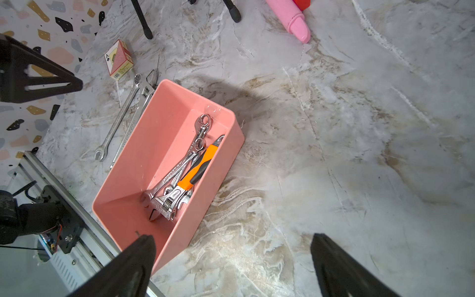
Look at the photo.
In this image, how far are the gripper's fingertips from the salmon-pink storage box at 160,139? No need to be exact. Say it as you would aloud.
twenty-seven centimetres
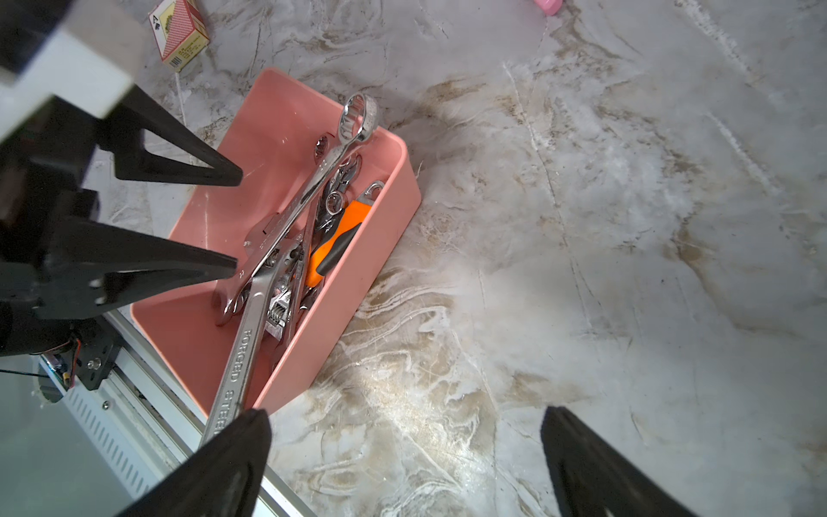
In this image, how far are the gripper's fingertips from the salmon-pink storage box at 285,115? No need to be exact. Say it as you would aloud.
twenty-seven centimetres
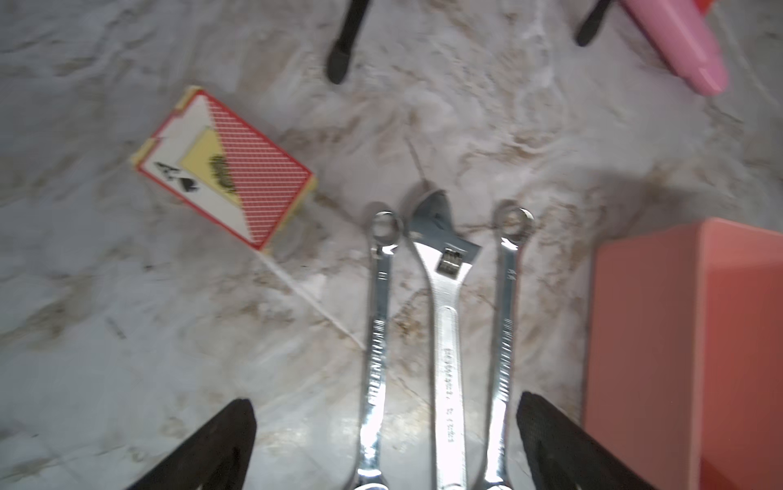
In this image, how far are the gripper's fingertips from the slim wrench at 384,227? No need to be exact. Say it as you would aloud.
fifteen centimetres
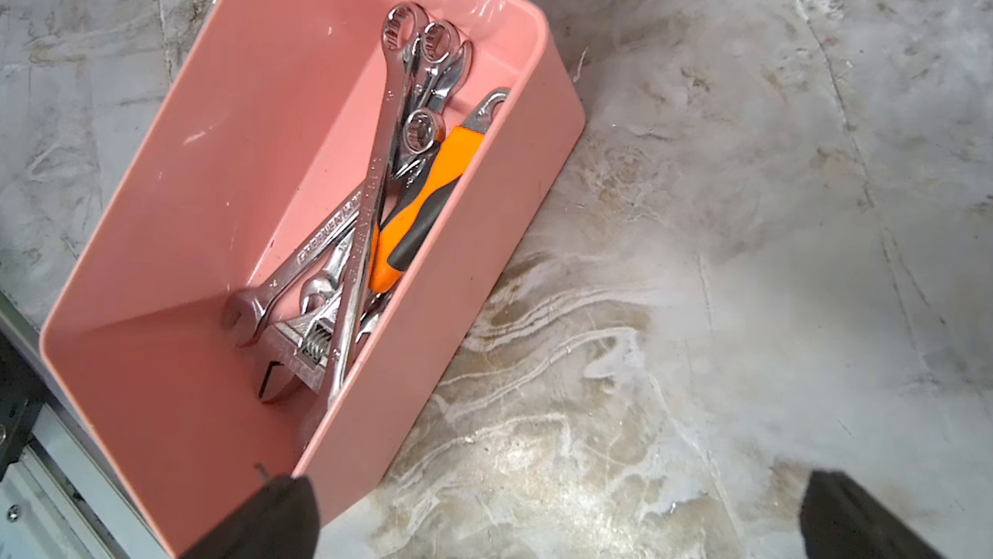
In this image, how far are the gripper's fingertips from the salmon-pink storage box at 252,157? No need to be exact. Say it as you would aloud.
twenty-five centimetres
